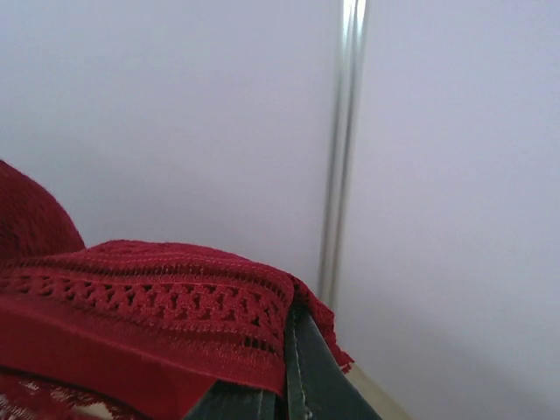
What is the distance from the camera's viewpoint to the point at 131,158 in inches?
16.41

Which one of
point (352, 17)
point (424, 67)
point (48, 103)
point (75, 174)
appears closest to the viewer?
point (48, 103)

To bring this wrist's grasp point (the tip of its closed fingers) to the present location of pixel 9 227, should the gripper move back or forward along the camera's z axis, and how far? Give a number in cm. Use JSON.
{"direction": "forward", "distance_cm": 4.6}

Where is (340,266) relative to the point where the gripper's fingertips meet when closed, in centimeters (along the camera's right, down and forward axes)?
(11.0, 7.3, 53.2)

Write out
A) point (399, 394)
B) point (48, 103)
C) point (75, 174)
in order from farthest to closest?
1. point (399, 394)
2. point (75, 174)
3. point (48, 103)

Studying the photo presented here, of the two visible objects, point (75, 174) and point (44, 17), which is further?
point (75, 174)

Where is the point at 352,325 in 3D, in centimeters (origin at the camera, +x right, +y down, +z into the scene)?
(13.1, 21.5, 62.4)

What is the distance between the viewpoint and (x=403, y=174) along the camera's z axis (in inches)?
18.57

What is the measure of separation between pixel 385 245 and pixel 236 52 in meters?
0.346

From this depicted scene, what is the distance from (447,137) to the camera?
40.7cm

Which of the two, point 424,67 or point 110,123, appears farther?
point 424,67

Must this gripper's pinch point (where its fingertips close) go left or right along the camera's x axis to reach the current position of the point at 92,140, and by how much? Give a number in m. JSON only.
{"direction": "left", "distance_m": 0.215}

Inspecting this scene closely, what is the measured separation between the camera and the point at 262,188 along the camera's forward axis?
52.8 cm

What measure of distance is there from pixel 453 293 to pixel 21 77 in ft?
1.787

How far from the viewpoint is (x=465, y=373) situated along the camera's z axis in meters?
0.435

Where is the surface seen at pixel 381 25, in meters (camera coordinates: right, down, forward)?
(0.139, -0.250, 0.465)

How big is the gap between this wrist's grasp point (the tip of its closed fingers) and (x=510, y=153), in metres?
0.357

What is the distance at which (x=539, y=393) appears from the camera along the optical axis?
0.362 m

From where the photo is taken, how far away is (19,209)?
14.7 cm

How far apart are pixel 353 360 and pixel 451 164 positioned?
40.8 centimetres

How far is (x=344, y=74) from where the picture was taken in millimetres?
523

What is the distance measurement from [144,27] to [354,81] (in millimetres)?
301

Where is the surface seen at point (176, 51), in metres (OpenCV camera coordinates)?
(-0.123, -0.186, 0.403)

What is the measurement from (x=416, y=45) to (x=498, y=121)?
0.476 feet

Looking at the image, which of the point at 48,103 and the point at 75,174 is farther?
the point at 75,174

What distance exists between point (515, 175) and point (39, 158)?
1.652ft

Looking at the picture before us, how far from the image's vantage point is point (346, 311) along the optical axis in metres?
0.633
